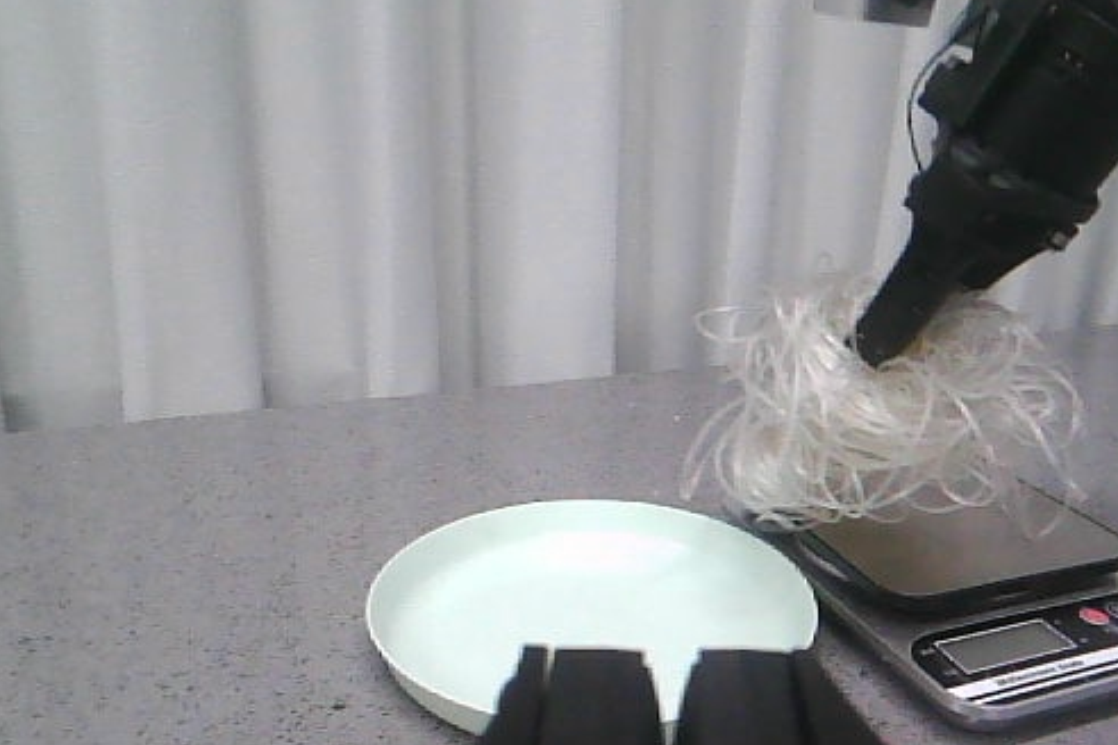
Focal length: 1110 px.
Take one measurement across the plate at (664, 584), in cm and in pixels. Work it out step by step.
Actual span ≈ 18.3 cm
Opposite edges: (366, 618), (816, 613)
Apparent span = √((816 - 366)² + (618 - 613)²) = 450 px
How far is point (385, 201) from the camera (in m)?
0.696
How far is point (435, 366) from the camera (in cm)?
76.4
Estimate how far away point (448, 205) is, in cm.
75.2
